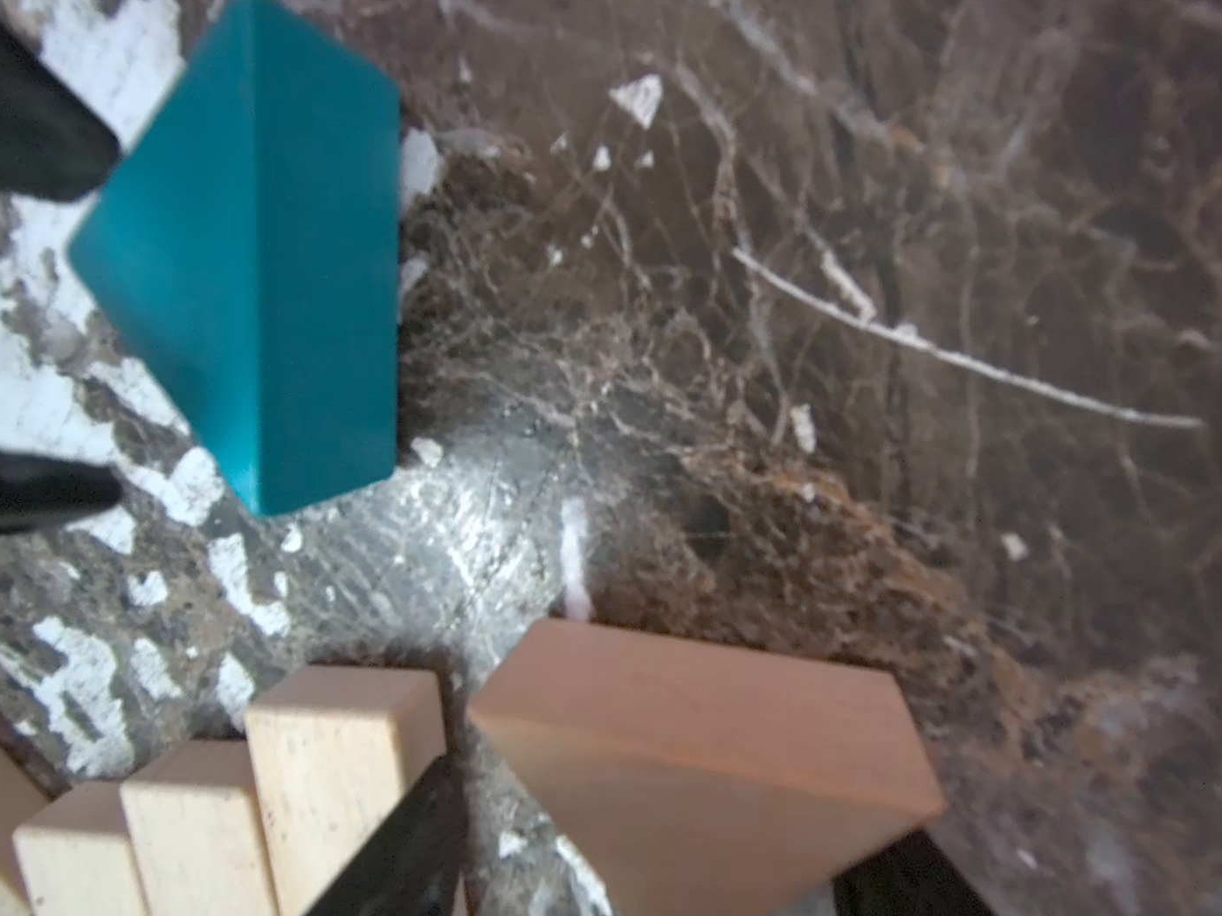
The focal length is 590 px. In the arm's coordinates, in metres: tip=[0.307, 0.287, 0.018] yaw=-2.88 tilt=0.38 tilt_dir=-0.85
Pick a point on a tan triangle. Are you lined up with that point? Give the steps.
Tan triangle: at (699, 727)
Where the gripper would land: (645, 792)
Error right in the picture ≈ 0.010 m
Error up in the picture ≈ 0.021 m
Picture right, in the arm's axes = (cos(yaw), sin(yaw)) = (cos(-2.88), sin(-2.88)) = (-0.966, -0.259)
Picture up, in the arm's axes = (-sin(yaw), cos(yaw)) = (0.259, -0.966)
Move = error right × picture right + error up × picture up = 0.010 × (-0.966, -0.259) + 0.021 × (0.259, -0.966) = (-0.004, -0.023) m
Goal = tip + move = (0.307, 0.287) + (-0.004, -0.023) = (0.303, 0.264) m
Length of the move = √((-0.004)² + (-0.023)²) = 0.023 m
Lined up (within 0.02 m)? 0.023 ≥ 0.02, so no
